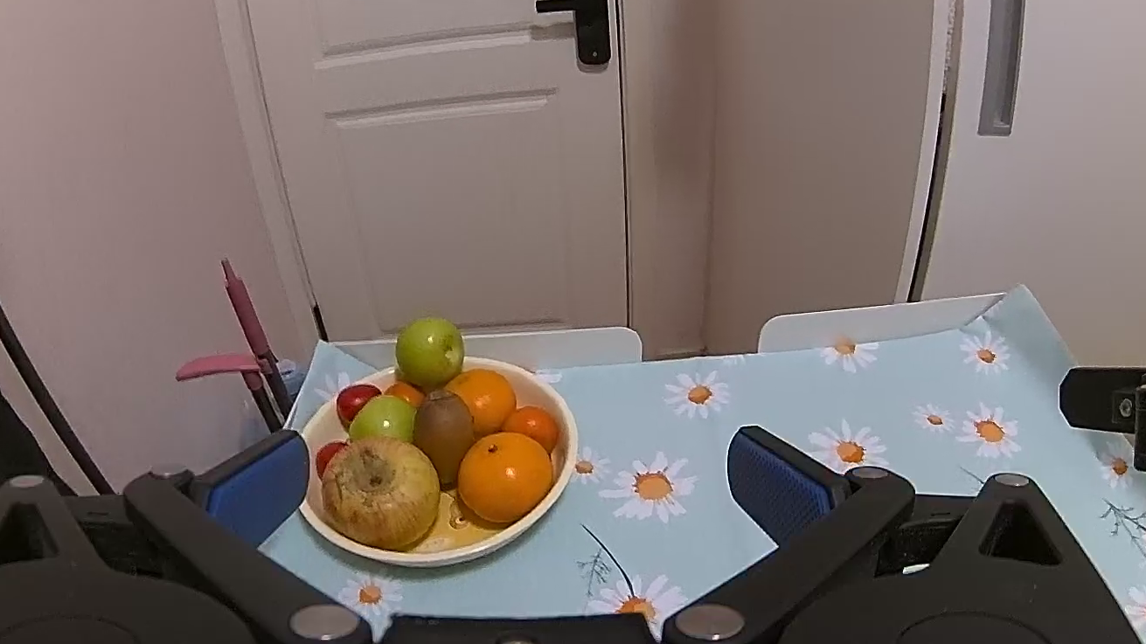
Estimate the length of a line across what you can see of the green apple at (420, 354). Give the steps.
True size: about 5.2 cm
Edges: (396, 354), (464, 354)
Size in pixels = 464 - 396 = 68 px
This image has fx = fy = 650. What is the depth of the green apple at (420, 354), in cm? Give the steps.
Depth = focal length * true size / size in pixels = 650 * 5.2 / 68 = 49.7 cm
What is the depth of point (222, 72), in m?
1.25
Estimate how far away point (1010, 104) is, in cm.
49.3
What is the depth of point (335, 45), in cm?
127.0
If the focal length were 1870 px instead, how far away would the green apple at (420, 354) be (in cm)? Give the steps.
Depth = focal length * true size / size in pixels = 1870 * 5.2 / 68 = 143.0 cm
